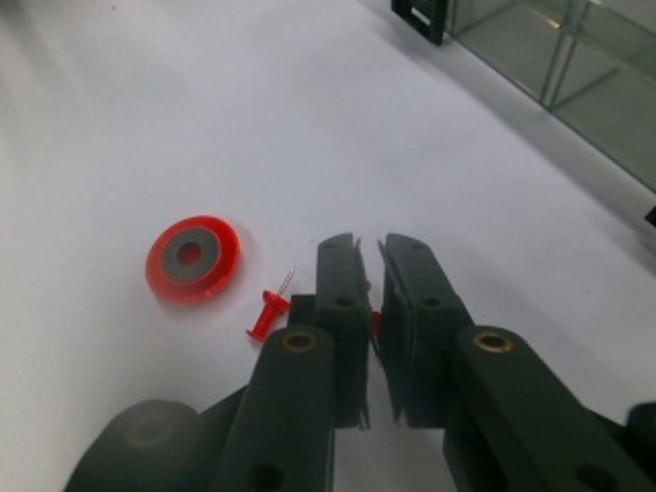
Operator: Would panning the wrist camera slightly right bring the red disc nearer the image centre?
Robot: no
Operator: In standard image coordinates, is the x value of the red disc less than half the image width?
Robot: yes
